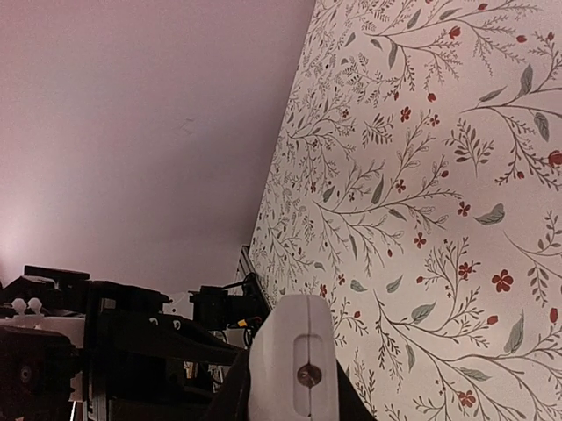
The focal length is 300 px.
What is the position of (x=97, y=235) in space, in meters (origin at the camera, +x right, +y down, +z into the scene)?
(-0.464, 0.066, 0.656)

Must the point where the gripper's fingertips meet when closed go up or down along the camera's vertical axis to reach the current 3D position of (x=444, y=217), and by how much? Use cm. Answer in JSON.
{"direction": "up", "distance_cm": 4.6}

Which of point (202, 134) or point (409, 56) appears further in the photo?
point (202, 134)

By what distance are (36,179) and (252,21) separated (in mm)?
641

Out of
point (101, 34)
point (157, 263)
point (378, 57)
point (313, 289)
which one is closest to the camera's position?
point (378, 57)

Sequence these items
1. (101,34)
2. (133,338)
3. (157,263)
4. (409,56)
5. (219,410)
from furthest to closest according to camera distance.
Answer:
(157,263), (101,34), (409,56), (133,338), (219,410)

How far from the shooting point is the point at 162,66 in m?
0.577

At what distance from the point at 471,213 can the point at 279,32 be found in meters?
0.618

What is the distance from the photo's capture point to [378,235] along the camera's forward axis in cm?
31.1

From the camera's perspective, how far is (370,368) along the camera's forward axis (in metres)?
0.281

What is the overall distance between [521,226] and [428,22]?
24.1 centimetres

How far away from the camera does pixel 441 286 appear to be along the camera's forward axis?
8.80 inches

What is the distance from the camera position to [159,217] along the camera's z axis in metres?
0.695

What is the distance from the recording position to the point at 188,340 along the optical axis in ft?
0.450

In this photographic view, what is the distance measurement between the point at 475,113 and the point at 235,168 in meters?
0.573

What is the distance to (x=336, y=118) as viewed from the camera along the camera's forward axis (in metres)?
0.430

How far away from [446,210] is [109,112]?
2.184ft

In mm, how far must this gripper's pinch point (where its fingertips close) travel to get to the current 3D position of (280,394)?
42

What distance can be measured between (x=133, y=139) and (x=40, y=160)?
0.249 metres

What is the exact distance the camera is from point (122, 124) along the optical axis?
1.946 feet

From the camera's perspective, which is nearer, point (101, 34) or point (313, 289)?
point (313, 289)

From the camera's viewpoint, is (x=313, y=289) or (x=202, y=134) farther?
(x=202, y=134)

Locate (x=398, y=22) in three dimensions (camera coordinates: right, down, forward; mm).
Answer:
(146, -237, 309)

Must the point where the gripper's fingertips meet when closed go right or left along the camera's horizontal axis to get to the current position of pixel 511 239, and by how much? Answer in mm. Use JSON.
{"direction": "right", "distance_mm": 161}

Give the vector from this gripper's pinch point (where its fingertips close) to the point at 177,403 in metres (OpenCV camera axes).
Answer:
(-0.054, 0.046, 0.031)

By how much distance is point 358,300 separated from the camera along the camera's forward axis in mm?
325

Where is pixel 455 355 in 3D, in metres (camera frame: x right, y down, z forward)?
(0.138, 0.117, 0.193)
